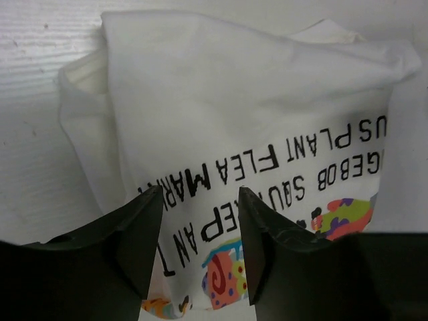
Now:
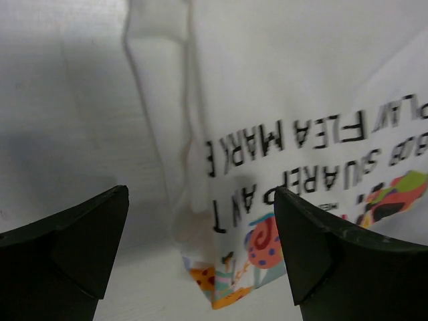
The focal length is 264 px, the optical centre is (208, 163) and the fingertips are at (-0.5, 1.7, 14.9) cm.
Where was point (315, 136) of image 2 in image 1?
[234, 170]
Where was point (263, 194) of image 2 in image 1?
[200, 232]
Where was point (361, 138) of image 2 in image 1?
[275, 167]
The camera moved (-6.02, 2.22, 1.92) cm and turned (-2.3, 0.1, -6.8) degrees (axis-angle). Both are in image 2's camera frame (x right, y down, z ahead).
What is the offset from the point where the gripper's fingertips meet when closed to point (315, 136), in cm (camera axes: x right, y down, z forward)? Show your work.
Match in image 1: (234, 170)
Lens distortion: small
Without the rotation = (234, 170) rotated by (2.3, -0.1, 6.8) degrees = (233, 162)
Shift in x = 233 - 315 = -82 px
Pixels from centre = 233 - 208 = 25 px
Depth = (focal length × move right - pixels from centre × move ahead) / shift = (264 × (-6.02) - 25 × 1.92) / (-82) = (-1589.28 - 48) / (-82) = -1637.28 / (-82) = 20.0 cm
Right of the camera = (x - centre x) × depth / focal length = (315 - 208) × 20.0 / 264 = 8.1 cm
Down from the camera = (y - centre y) × depth / focal length = (136 - 163) × 20.0 / 264 = -2.0 cm
Offset = (right, down, depth) - fingertips = (8.1, -2.0, 20.0) - (-0.5, 1.7, 14.9) = (8.6, -3.7, 5.1) cm
Between the fingers? no
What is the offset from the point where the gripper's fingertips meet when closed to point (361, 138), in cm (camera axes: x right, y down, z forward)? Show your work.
Match in image 1: (275, 167)
Lens distortion: small
Without the rotation = (275, 167) rotated by (2.3, -0.1, 6.8) degrees = (274, 164)
Shift in x = 274 - 361 = -87 px
Pixels from centre = 274 - 208 = 66 px
Depth = (focal length × move right - pixels from centre × move ahead) / shift = (264 × (-6.02) - 66 × 1.92) / (-87) = (-1589.28 - 126.72) / (-87) = -1716 / (-87) = 19.7 cm
Right of the camera = (x - centre x) × depth / focal length = (361 - 208) × 19.7 / 264 = 11.4 cm
Down from the camera = (y - centre y) × depth / focal length = (138 - 163) × 19.7 / 264 = -1.9 cm
Offset = (right, down, depth) - fingertips = (11.4, -1.9, 19.7) - (-0.5, 1.7, 14.9) = (11.9, -3.6, 4.8) cm
Between the fingers? no
